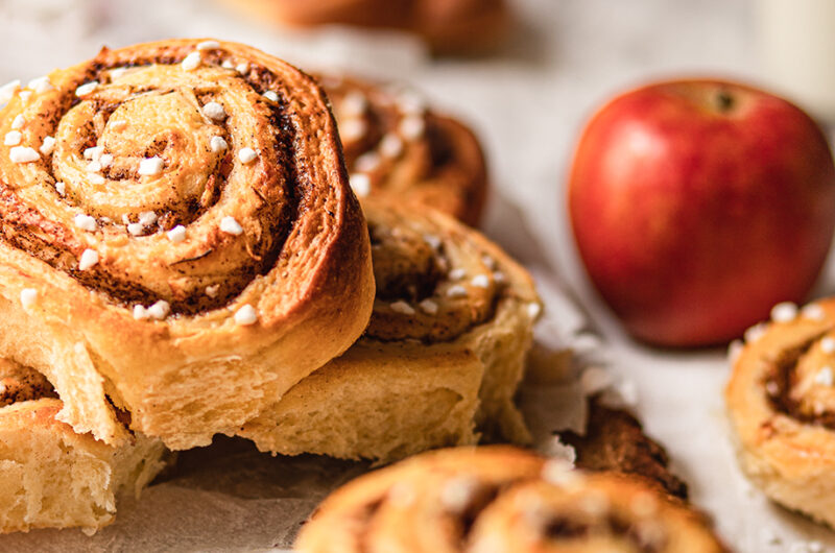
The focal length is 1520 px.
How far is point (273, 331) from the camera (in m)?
0.386
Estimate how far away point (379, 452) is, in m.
0.448
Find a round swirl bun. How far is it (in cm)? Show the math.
Pixel: (500, 509)
Edge pixels: (321, 506), (704, 522)
Size in pixels = √((704 − 321)² + (522 − 506)²) = 383 px
Actual size ≈ 8.5 cm
Distance from the camera = focal length × actual size / size in pixels = 1520 × 8.5 / 383 = 33.7 cm
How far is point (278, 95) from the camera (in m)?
0.430
